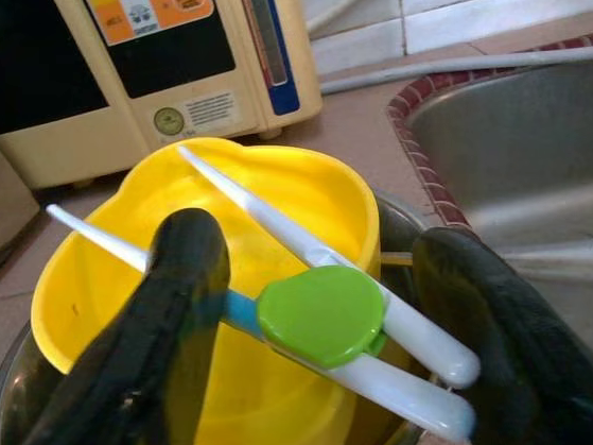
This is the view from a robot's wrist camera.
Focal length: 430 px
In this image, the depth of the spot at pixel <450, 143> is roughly 35.4 cm.
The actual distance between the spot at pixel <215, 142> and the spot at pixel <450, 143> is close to 24.2 cm.
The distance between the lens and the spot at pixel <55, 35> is 24.2 cm.
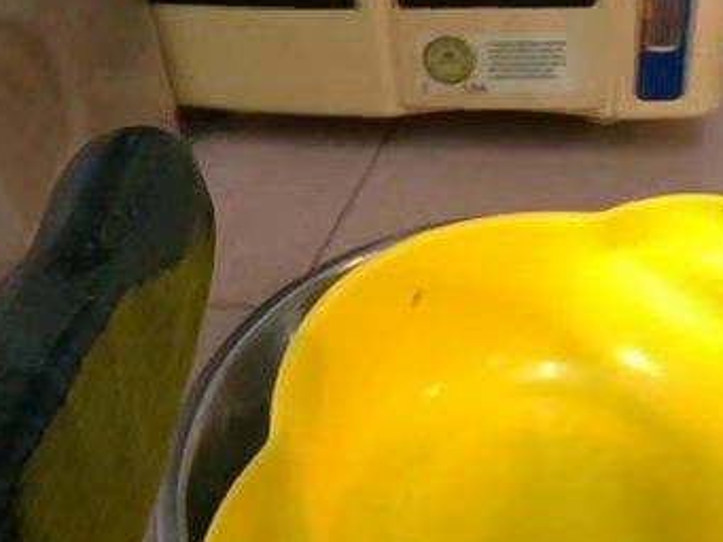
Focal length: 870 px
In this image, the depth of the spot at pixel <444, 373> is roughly 19.8 cm.
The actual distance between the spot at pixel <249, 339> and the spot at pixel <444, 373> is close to 5.4 cm.
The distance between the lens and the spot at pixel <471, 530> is 18.2 cm.
